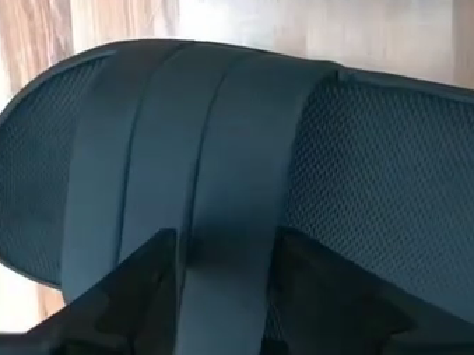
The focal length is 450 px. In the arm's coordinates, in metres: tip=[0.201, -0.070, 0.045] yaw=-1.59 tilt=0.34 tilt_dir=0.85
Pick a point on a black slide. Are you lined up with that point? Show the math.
Black slide: pixel (216, 141)
Spot straight below the gripper: (228, 248)
Error right in the picture ≈ -0.002 m
Error up in the picture ≈ 0.026 m
Picture right, in the arm's axes = (cos(yaw), sin(yaw)) = (cos(-1.59), sin(-1.59)) = (-0.019, -1.000)
Picture up, in the arm's axes = (-sin(yaw), cos(yaw)) = (1.000, -0.019)
Move = error right × picture right + error up × picture up = -0.002 × (-0.019, -1.000) + 0.026 × (1.000, -0.019) = (0.026, 0.002) m
Target = tip + move = (0.201, -0.070) + (0.026, 0.002) = (0.227, -0.068) m
Distance to move = √(0.026² + 0.002²) = 0.026 m
Lined up (within 0.02 m)? 0.026 ≥ 0.02, so no
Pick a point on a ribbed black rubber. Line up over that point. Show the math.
Ribbed black rubber: pixel (460, 185)
Spot straight below the gripper: (228, 248)
Error right in the picture ≈ 0.060 m
Error up in the picture ≈ 0.012 m
Picture right, in the arm's axes = (cos(yaw), sin(yaw)) = (cos(-1.59), sin(-1.59)) = (-0.019, -1.000)
Picture up, in the arm's axes = (-sin(yaw), cos(yaw)) = (1.000, -0.019)
Move = error right × picture right + error up × picture up = 0.060 × (-0.019, -1.000) + 0.012 × (1.000, -0.019) = (0.011, -0.060) m
Target = tip + move = (0.201, -0.070) + (0.011, -0.060) = (0.212, -0.130) m
Distance to move = √(0.011² + (-0.060)²) = 0.061 m
Already lined up (within 0.02 m)? 0.061 ≥ 0.02, so no
